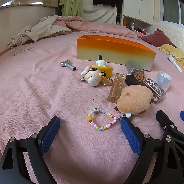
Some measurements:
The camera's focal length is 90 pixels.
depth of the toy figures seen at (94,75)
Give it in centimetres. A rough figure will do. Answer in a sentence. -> It's about 15 cm away.
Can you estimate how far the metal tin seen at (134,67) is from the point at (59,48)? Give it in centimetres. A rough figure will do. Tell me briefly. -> Around 33 cm, point to point.
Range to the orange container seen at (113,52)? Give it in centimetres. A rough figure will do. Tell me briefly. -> 22 cm from the camera.
